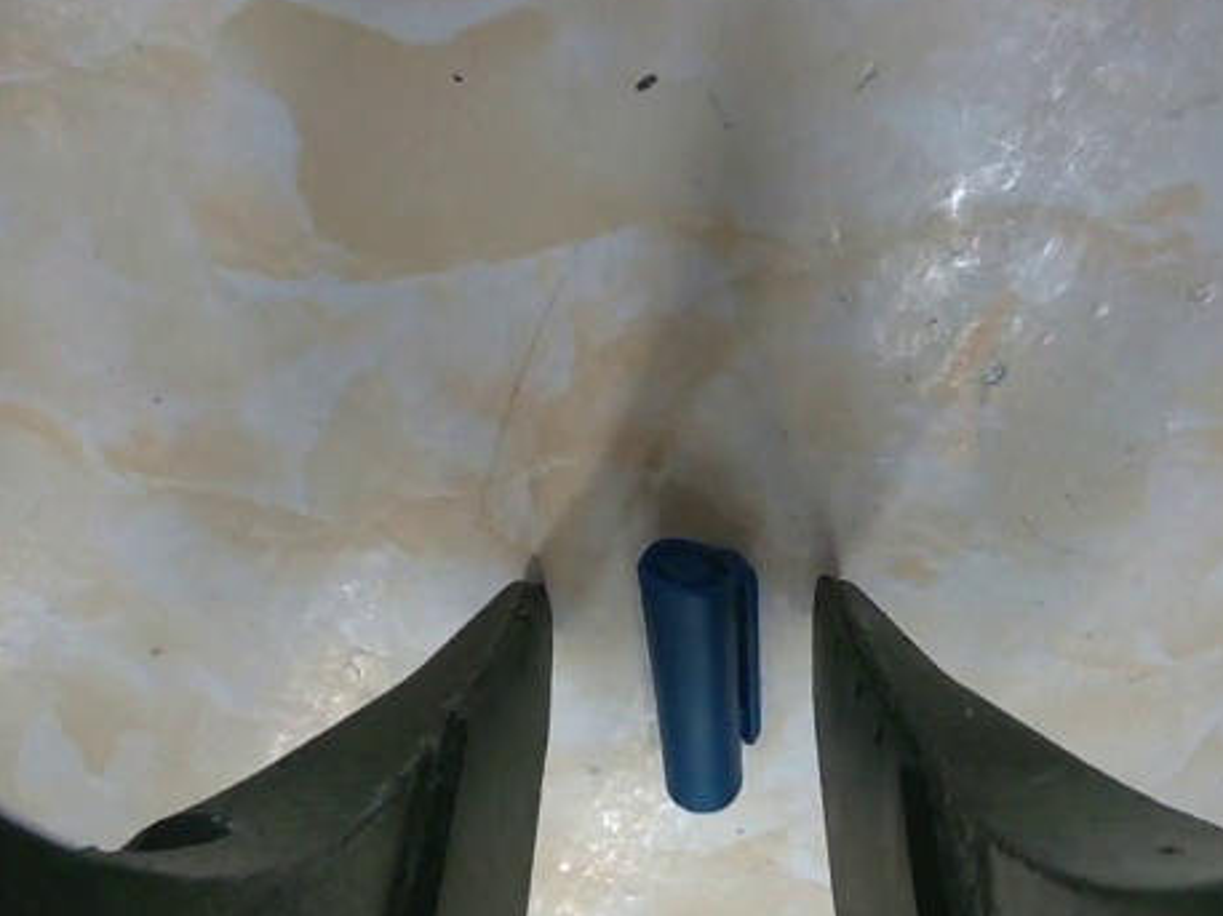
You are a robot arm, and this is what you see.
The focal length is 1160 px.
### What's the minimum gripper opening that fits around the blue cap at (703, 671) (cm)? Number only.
1.5

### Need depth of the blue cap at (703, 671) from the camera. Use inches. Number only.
5.7

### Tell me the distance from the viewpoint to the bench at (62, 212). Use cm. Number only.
12.3

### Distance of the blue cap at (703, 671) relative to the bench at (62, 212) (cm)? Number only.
9.0

